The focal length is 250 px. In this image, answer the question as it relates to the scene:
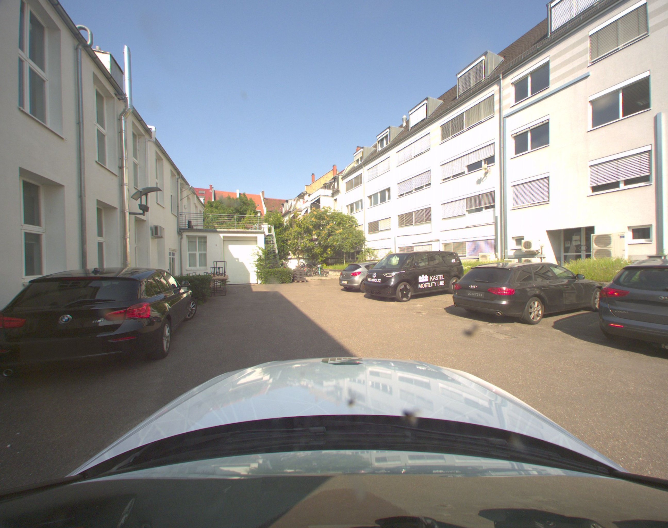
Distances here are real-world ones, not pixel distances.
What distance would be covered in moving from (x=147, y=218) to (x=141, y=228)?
0.50m

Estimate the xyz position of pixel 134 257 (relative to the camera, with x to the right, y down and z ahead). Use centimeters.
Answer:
(-842, -18, 1029)

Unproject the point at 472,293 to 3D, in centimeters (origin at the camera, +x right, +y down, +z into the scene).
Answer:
(340, 78, 638)

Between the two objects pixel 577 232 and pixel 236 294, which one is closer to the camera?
pixel 236 294

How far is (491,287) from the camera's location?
5812 mm

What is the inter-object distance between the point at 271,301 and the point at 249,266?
1095 cm

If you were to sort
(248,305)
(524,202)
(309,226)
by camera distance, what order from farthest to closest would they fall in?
(309,226)
(524,202)
(248,305)

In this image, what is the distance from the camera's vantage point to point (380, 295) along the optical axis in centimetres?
942

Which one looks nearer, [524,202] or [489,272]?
[489,272]

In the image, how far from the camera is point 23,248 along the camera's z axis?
5.14 metres

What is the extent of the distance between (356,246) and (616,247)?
899 inches

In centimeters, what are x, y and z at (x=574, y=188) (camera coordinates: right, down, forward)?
(1182, -364, 1251)

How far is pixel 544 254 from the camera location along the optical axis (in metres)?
13.7

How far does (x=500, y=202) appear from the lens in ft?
51.5

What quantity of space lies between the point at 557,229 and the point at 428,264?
8.90 metres

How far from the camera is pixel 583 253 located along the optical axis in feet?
44.4

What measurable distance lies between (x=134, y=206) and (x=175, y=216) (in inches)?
273

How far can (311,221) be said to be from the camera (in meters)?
29.0

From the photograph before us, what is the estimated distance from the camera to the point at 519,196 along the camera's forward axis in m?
14.8

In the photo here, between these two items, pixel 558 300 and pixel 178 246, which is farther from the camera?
pixel 178 246

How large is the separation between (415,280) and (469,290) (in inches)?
121

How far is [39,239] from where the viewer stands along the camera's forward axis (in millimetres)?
6263

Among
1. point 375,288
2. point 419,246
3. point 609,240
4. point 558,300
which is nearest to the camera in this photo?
point 558,300
